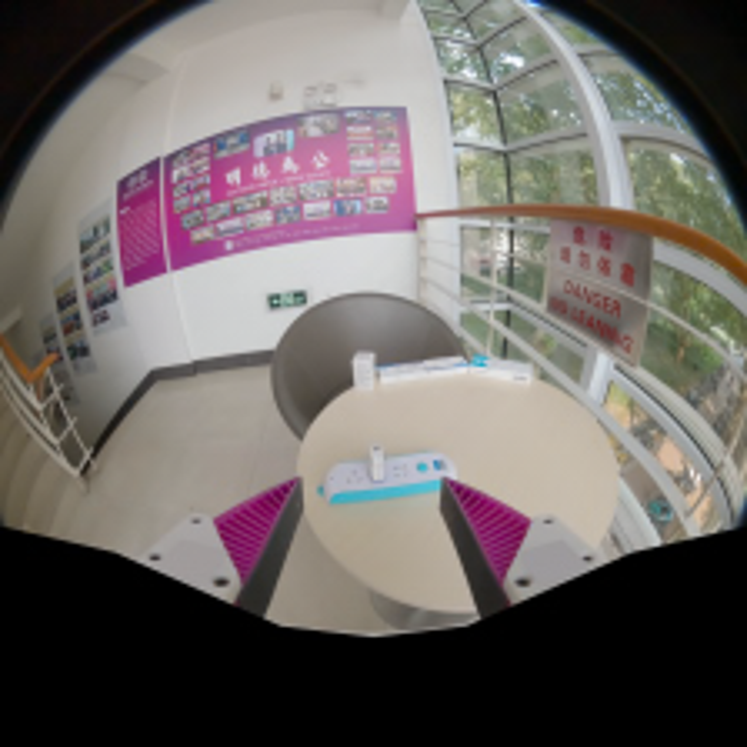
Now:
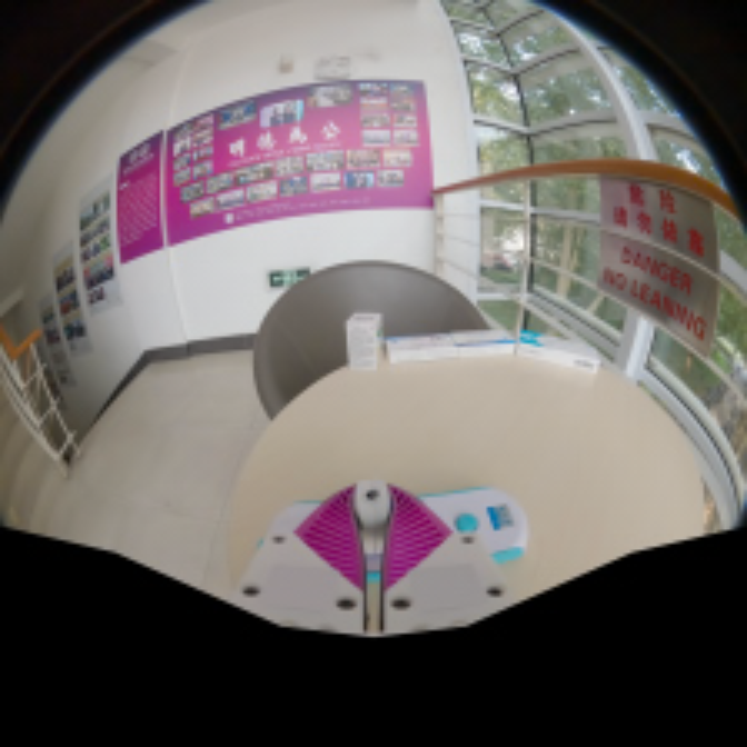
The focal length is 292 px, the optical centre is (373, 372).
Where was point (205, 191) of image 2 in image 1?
[204, 219]
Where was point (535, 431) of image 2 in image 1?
[472, 425]
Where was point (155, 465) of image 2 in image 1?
[175, 475]
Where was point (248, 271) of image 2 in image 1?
[248, 295]
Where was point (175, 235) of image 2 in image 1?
[177, 260]
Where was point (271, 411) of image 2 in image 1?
[290, 421]
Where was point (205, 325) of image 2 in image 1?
[209, 345]
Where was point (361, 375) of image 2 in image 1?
[363, 394]
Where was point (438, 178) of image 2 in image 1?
[420, 203]
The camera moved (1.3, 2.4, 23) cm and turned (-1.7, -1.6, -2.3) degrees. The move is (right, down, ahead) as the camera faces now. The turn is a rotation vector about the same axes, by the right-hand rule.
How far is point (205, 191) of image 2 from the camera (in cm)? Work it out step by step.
Match in image 1: (204, 219)
Lens distortion: too large to triangulate
Estimated depth ~ 166.7 cm
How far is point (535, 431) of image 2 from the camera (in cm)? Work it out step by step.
Match in image 1: (472, 425)
Lens distortion: too large to triangulate
Estimated depth ~ 29.3 cm
